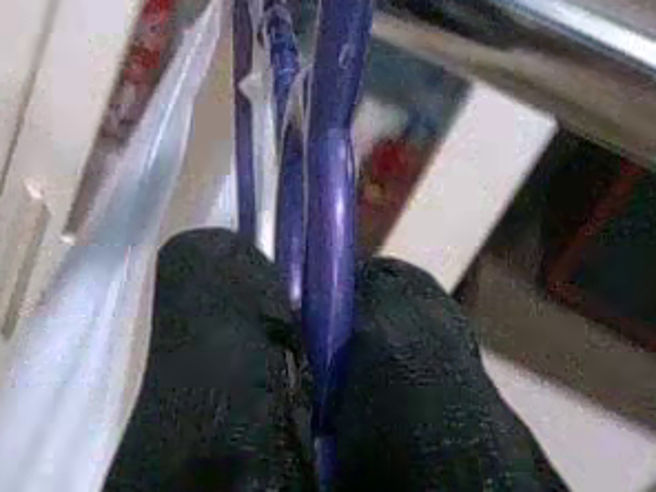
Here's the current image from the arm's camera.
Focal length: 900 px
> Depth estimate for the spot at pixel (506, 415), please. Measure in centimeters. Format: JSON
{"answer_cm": 7.2}
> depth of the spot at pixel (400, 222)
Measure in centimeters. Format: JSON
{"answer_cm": 69.2}
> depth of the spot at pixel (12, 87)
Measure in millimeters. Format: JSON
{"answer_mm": 676}
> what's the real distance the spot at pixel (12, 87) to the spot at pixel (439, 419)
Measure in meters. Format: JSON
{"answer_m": 0.673}
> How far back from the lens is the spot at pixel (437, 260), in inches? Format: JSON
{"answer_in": 27.7}
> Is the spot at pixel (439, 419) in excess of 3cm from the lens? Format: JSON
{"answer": true}
